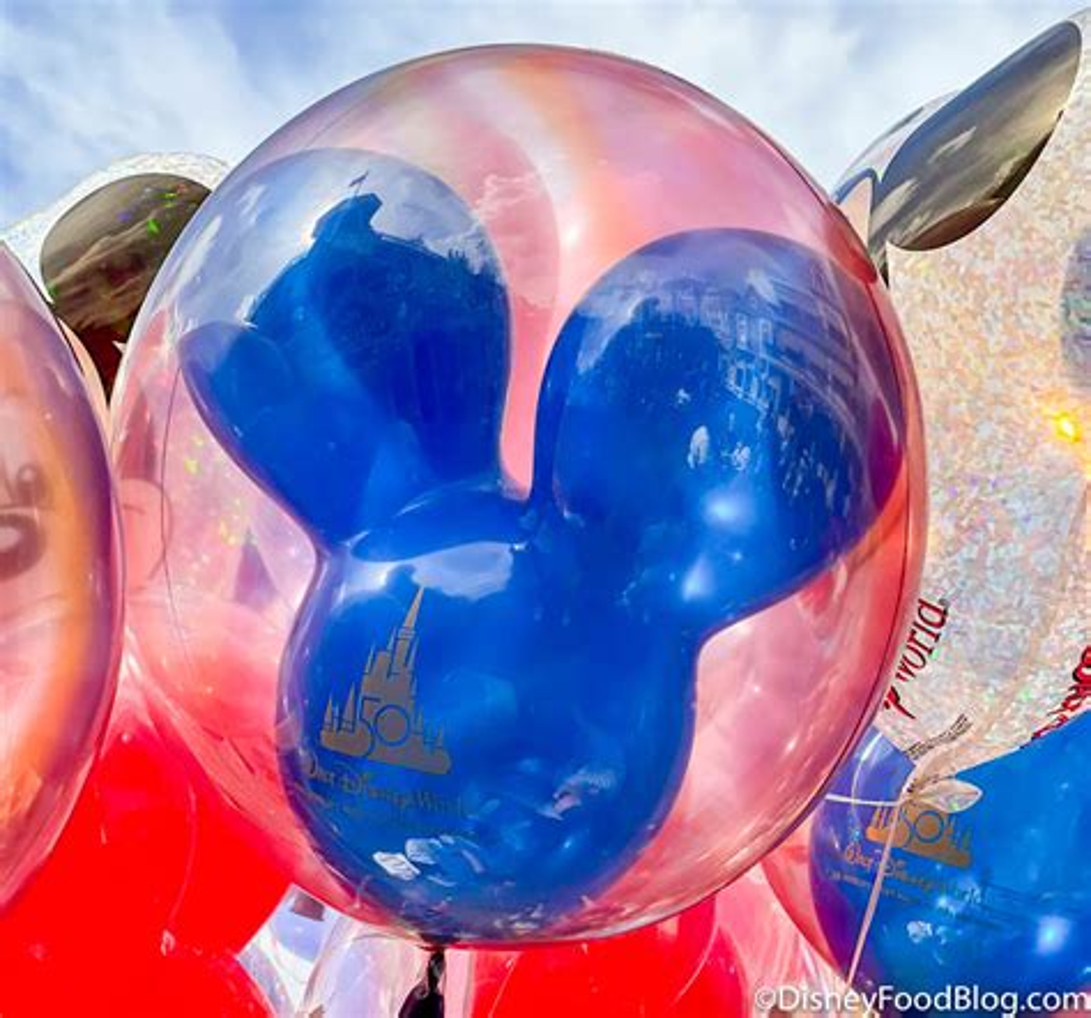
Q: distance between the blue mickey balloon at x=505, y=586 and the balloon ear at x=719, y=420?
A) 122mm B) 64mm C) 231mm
A
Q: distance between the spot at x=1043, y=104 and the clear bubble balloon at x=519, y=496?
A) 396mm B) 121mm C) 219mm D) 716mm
A
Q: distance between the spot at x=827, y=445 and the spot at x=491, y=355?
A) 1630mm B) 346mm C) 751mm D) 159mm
D
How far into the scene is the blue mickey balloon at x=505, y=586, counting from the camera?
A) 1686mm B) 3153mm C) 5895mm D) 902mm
D
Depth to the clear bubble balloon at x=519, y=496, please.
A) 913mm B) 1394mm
A
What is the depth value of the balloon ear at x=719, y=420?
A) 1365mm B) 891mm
B
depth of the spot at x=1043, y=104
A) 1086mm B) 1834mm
A
